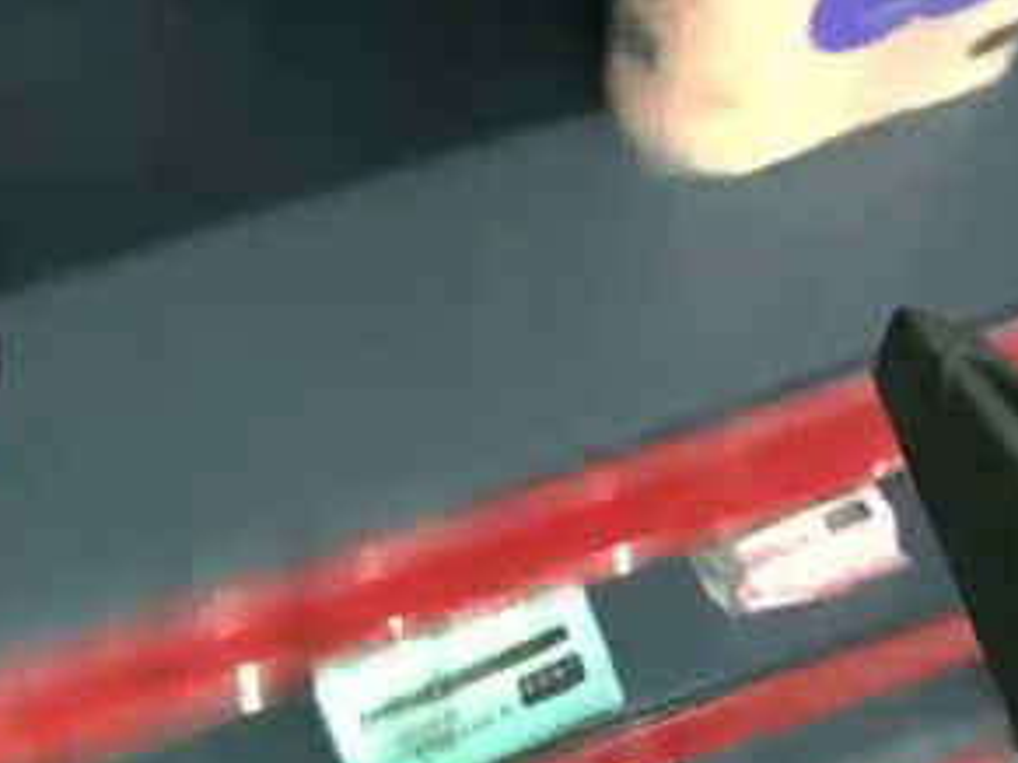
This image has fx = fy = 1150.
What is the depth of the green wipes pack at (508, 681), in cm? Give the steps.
Actual size ≈ 17.1 cm
Opposite edges: (337, 746), (603, 646)
Size in the image = √((603 - 337)² + (746 - 646)²) = 284 px
Depth = focal length · actual size / size in the image = 1150 · 17.1 / 284 = 69.2 cm
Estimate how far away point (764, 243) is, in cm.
39.2
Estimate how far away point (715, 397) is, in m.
0.366
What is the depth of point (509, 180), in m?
0.425
